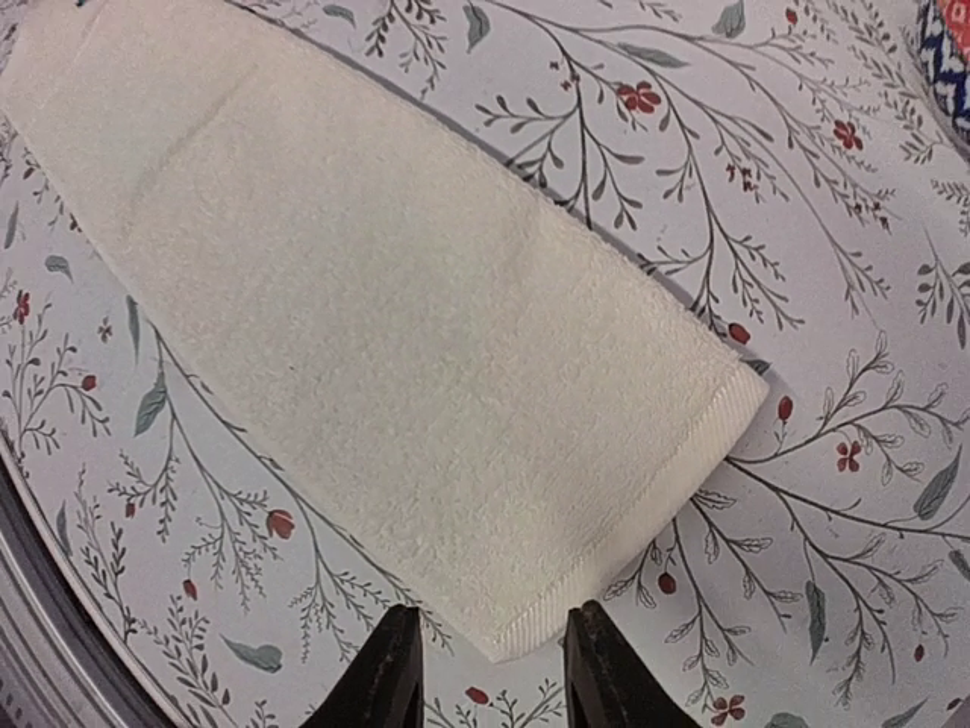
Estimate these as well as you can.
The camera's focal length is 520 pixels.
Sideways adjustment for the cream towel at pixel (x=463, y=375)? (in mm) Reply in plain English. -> Close to 9 millimetres left.
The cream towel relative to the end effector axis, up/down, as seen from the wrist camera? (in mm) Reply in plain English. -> Should be 11 millimetres up.
